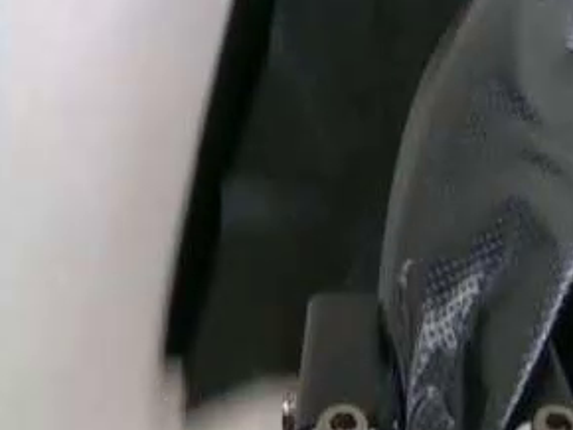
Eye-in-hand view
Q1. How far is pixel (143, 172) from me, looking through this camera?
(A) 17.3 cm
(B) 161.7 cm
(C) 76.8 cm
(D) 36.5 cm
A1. D

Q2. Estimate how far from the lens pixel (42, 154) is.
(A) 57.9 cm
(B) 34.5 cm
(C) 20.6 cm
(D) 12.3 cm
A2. B

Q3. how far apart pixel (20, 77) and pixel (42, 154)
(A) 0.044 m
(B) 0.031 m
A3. B

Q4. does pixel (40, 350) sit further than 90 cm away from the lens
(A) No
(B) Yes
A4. A

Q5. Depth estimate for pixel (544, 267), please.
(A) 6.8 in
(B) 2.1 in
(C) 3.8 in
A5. C

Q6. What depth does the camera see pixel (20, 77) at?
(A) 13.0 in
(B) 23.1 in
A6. A

